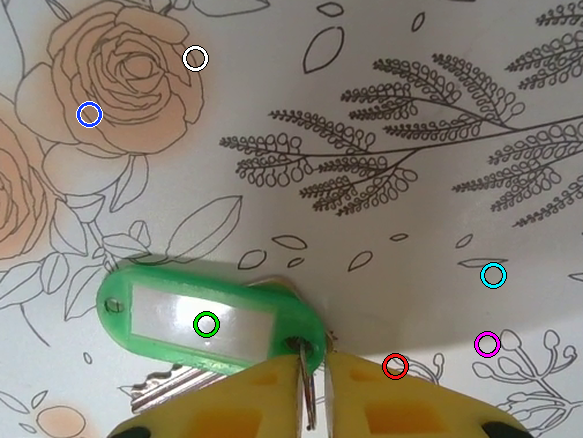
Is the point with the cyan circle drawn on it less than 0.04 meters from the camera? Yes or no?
no

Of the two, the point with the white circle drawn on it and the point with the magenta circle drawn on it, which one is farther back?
the point with the magenta circle drawn on it

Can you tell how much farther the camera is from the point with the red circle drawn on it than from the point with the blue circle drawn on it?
0.020 meters

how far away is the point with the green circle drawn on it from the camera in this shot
0.097 meters

